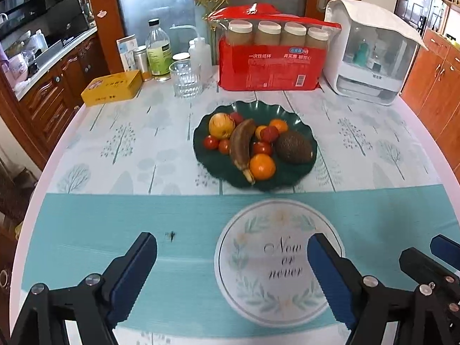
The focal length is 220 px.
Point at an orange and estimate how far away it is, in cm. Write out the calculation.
Pixel: (262, 166)
Endpoints: (260, 153), (264, 180)
Size in pixels = sqrt((264 - 260)^2 + (180 - 153)^2) = 27 px
Real size ≈ 4.5 cm
Depth = focal length * real size / size in pixels = 220 * 4.5 / 27 = 36.7 cm
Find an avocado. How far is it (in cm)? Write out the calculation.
Pixel: (293, 147)
Endpoints: (294, 130), (294, 164)
Size in pixels = 164 - 130 = 34 px
Real size ≈ 6.0 cm
Depth = focal length * real size / size in pixels = 220 * 6.0 / 34 = 38.8 cm
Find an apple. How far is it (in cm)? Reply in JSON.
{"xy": [221, 126], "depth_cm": 39.7}
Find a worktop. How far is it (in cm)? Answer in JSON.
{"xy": [372, 221], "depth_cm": 32.8}
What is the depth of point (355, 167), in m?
0.400
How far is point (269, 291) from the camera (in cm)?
27.1
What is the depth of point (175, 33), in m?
0.526
